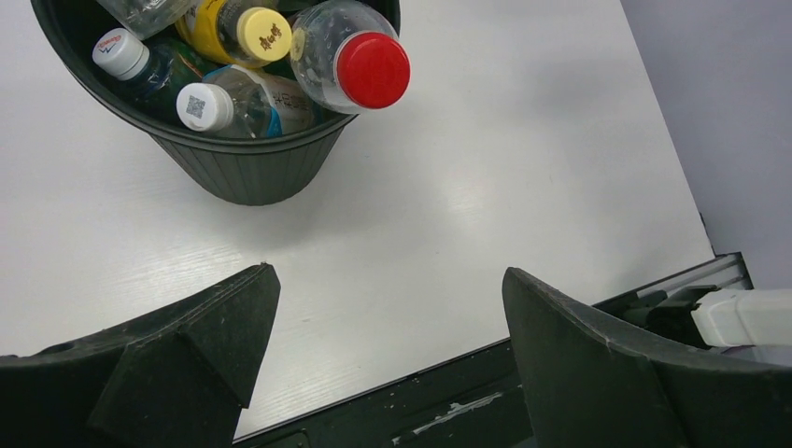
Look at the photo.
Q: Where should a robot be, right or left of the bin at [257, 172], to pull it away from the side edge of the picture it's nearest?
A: Right
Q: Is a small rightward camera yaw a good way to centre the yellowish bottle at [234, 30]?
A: No
